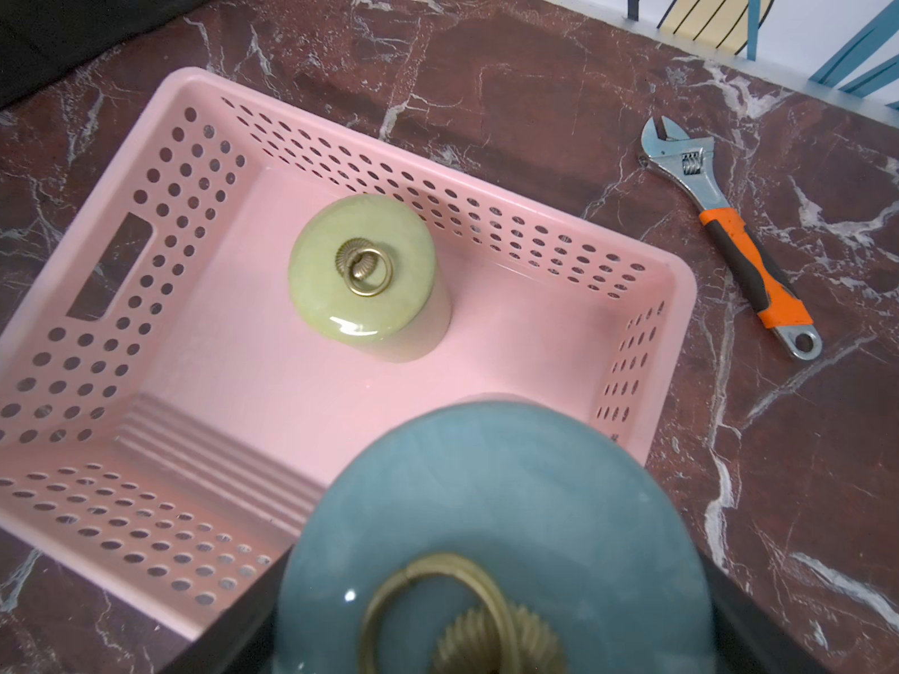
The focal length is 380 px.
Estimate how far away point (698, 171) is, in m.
0.295
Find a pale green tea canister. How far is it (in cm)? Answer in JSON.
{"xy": [365, 278], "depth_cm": 19.4}
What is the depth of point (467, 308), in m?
0.286
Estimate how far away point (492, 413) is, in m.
0.072
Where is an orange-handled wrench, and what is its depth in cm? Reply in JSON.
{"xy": [678, 156], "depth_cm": 29.5}
